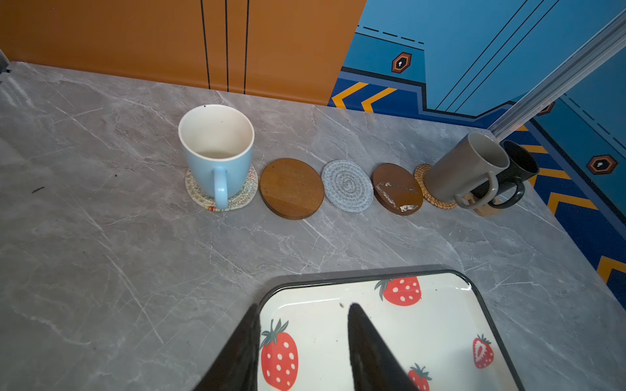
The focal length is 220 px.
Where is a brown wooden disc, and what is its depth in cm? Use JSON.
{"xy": [290, 183], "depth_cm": 36.7}
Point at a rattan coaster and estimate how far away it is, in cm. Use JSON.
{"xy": [422, 168], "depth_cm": 48.9}
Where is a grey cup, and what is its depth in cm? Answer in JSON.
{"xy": [477, 159], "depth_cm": 36.4}
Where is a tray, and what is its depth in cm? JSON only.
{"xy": [427, 310], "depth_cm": 32.7}
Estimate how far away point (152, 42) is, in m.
0.391
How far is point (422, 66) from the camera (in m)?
0.513
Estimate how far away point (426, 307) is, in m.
0.329
